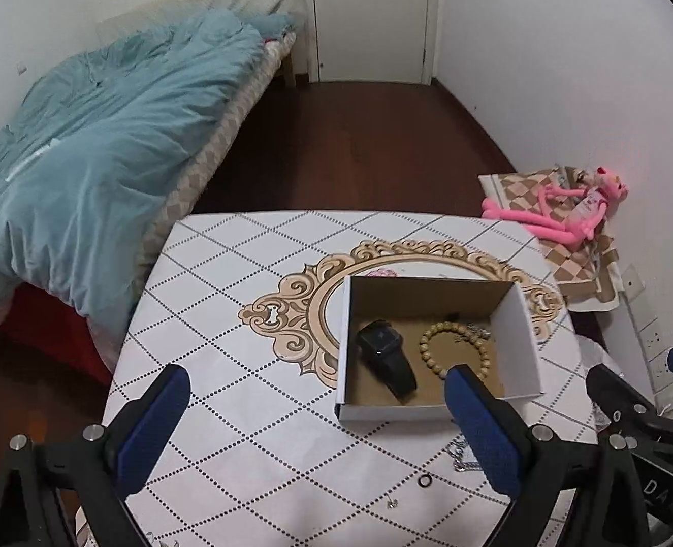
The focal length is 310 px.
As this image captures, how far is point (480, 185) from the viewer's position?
1.244 m

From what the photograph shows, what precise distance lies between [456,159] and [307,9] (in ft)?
4.801

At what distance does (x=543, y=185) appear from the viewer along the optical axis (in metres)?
0.819

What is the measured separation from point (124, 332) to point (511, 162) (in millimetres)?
1540

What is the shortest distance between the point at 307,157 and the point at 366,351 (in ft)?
4.039

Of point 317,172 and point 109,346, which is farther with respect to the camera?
point 317,172

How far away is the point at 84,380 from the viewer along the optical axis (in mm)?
668

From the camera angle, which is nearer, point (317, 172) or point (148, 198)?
point (148, 198)

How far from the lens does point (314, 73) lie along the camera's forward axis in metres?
2.008

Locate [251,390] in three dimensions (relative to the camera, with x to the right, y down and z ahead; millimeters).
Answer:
(-84, 117, 289)

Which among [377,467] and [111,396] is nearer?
[377,467]

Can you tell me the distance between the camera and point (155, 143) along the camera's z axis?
1.337 ft

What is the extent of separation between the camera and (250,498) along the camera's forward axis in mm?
221

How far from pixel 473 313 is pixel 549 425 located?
0.163 metres

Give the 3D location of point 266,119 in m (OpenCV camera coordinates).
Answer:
(-0.395, -0.896, 1.622)

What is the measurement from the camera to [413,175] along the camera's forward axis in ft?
4.166

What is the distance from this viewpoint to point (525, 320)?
25.9cm
